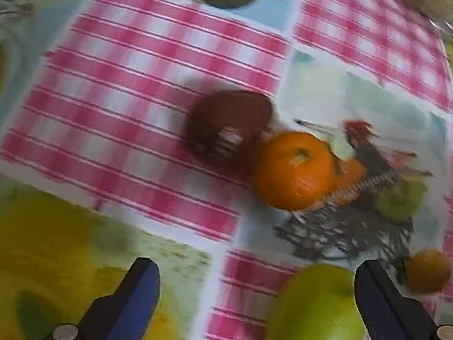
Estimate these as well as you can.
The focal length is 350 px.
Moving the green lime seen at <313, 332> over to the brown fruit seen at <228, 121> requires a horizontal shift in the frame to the left.
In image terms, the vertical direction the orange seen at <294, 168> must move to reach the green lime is down.
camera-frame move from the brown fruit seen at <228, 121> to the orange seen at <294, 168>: 0.027 metres right, 0.019 metres down and 0.000 metres forward
